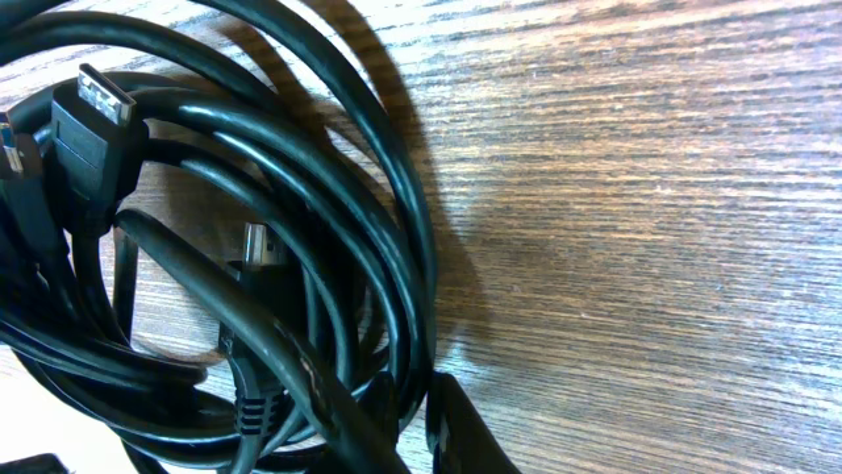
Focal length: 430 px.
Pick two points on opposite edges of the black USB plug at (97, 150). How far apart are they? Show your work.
Real span ≈ 1.7 cm
Edges: (55, 149), (139, 152)
Apparent span = √((139 − 55)² + (152 − 149)²) = 84 px
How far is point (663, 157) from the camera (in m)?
0.067
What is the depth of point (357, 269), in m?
0.099
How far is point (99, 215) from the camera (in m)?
0.094
